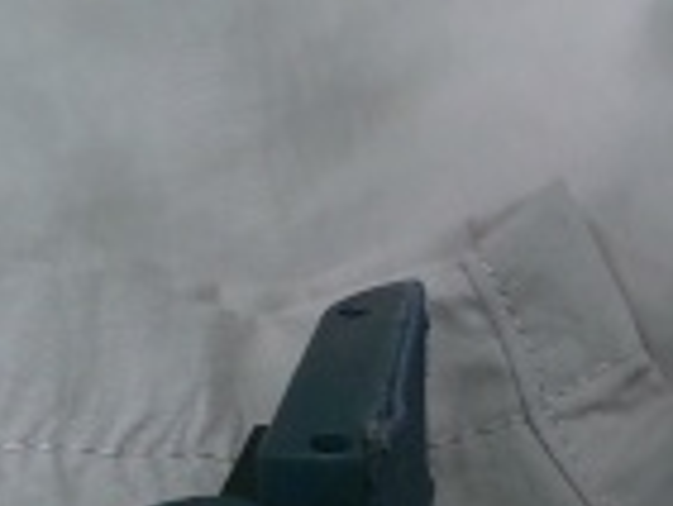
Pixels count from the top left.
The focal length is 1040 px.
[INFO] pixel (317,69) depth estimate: 16 cm
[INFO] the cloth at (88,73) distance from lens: 16 cm
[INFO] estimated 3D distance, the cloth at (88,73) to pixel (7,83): 1 cm
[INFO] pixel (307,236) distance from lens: 15 cm
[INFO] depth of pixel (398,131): 15 cm
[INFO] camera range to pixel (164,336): 14 cm
